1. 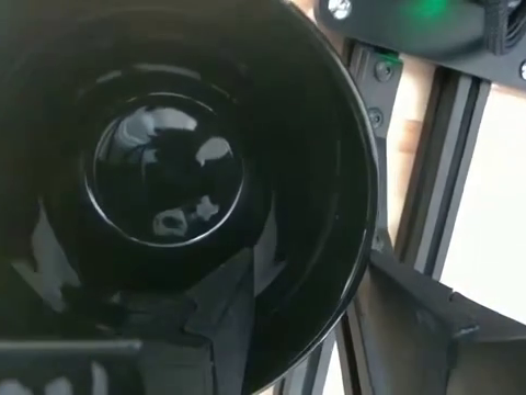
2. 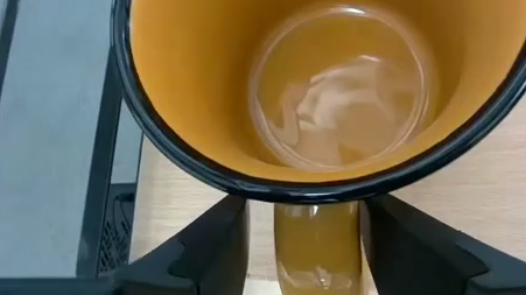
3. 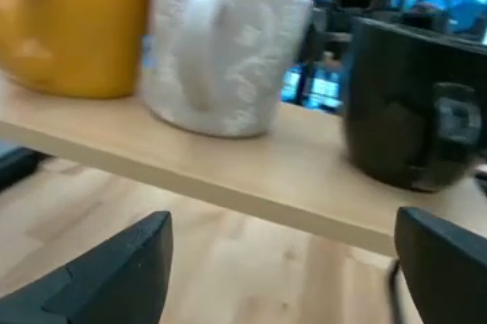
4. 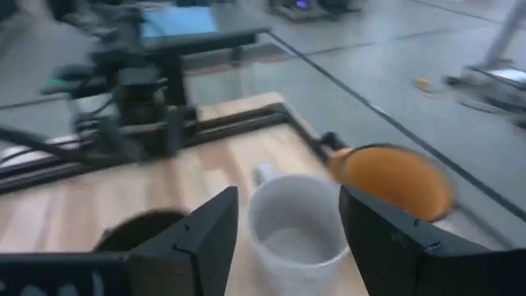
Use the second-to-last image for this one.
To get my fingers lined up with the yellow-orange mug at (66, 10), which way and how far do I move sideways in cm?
I'd say 11.5 cm to the left.

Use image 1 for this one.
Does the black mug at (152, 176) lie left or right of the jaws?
My answer: left.

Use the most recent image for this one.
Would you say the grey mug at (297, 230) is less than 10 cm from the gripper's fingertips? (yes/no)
no

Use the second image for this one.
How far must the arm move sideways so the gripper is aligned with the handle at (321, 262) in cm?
Should be 0.5 cm to the right.

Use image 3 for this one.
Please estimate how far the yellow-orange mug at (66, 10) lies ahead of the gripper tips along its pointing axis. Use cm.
17.4 cm more.

